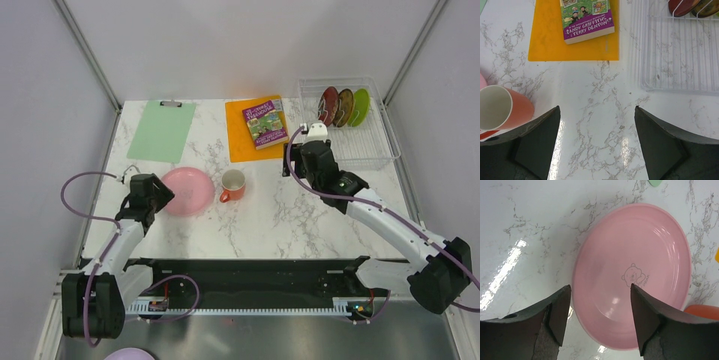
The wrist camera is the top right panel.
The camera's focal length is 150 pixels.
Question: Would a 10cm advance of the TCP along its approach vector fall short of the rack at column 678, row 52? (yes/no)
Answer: yes

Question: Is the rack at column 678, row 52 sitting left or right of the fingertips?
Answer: right

